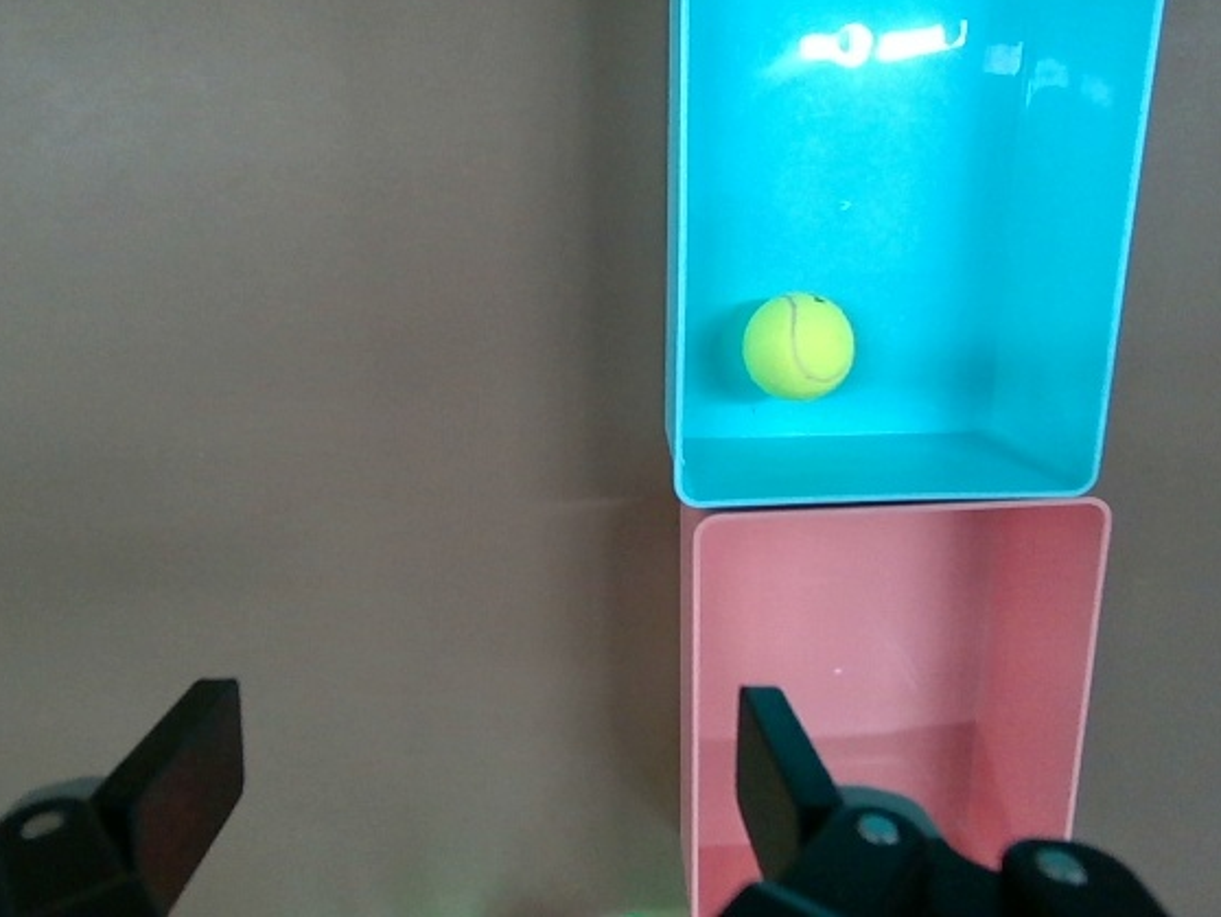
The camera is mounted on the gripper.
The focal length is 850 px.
What's the grasp width for the yellow-green tennis ball?
A. 4 cm
B. 6 cm
C. 10 cm
B
Which one is closer to the lens, the pink bin or the yellow-green tennis ball, in this image?
A. the yellow-green tennis ball
B. the pink bin
A
The yellow-green tennis ball @ (799,344) to the pink bin @ (898,655), how far?
A. 26 cm
B. 58 cm
C. 12 cm
D. 127 cm
A
